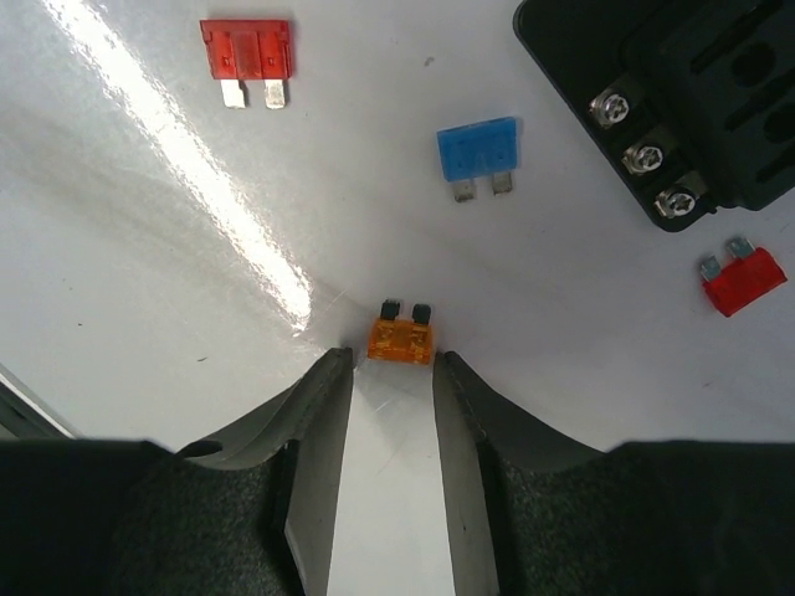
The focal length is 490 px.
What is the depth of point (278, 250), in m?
0.136
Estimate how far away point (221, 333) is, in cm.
14.8
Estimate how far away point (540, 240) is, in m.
0.134
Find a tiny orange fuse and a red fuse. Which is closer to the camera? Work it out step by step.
Tiny orange fuse: at (395, 340), depth ≈ 14.3 cm
Red fuse: at (246, 50), depth ≈ 11.0 cm
Compare the depths: 11.0 < 14.3
Answer: red fuse
